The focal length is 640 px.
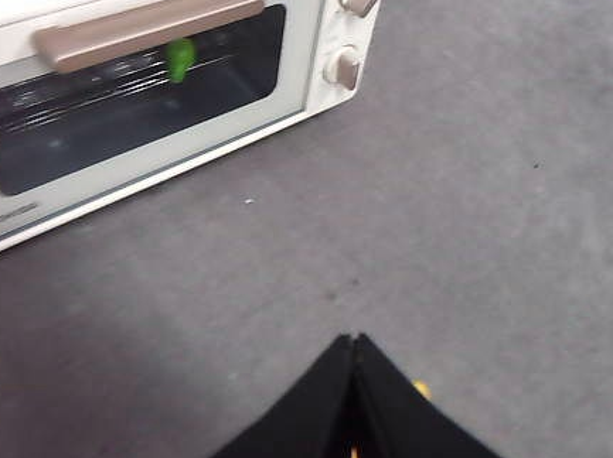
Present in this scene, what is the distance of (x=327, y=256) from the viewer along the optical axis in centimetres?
52.6

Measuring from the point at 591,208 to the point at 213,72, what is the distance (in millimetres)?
377

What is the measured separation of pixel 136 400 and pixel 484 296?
0.916 ft

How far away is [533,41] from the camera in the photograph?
29.89 inches

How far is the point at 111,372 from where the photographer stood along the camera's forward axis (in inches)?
17.51

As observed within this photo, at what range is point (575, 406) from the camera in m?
0.473

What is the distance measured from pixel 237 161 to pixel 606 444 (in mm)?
374

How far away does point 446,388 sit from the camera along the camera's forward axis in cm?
46.9

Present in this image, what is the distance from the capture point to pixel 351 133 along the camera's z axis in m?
0.618

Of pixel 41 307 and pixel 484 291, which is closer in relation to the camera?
pixel 41 307

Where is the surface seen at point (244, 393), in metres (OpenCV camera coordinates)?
(-0.043, 0.114, 0.447)

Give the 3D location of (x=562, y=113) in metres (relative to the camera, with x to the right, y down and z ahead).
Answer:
(0.279, -0.126, 0.684)

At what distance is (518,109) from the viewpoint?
679 millimetres

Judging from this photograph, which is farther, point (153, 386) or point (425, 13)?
point (425, 13)

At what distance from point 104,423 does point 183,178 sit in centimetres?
21.5

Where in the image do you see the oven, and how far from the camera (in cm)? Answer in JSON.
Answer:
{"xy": [142, 98], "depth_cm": 44.9}

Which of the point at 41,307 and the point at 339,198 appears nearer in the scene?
the point at 41,307

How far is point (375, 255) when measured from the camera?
1.750ft
